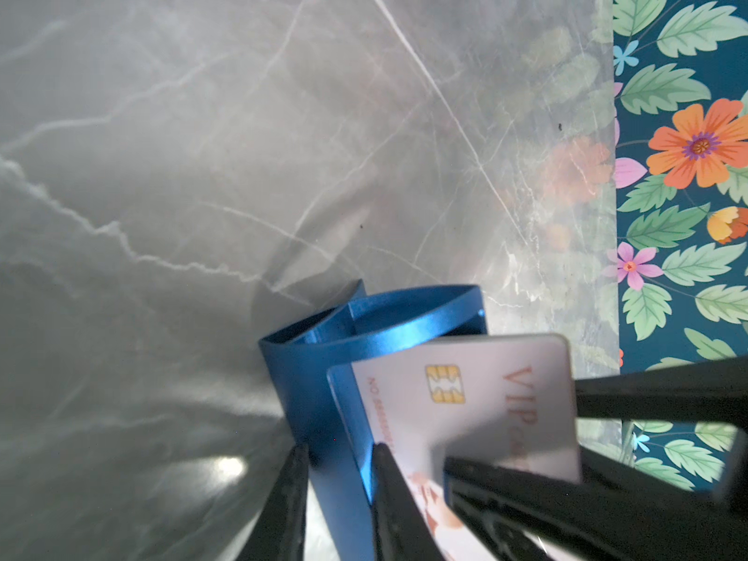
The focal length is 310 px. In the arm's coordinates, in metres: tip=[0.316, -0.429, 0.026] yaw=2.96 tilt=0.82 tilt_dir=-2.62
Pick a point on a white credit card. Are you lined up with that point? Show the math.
White credit card: at (476, 396)
Going straight down, the gripper lands at: (318, 448)
Error right in the image ~ 0.014 m
Error up in the image ~ 0.024 m
Image right, in the arm's axes = (cos(yaw), sin(yaw)) = (cos(2.96), sin(2.96)) = (-0.984, 0.181)
Image up, in the arm's axes = (-sin(yaw), cos(yaw)) = (-0.181, -0.984)
Move = error right * image right + error up * image up = 0.014 * (-0.984, 0.181) + 0.024 * (-0.181, -0.984) = (-0.018, -0.021) m
Goal = tip + move = (0.316, -0.429) + (-0.018, -0.021) = (0.298, -0.450) m
Length of the move = sqrt((-0.018)**2 + (-0.021)**2) = 0.028 m
Lined up (within 0.02 m)? 0.028 >= 0.02, so no
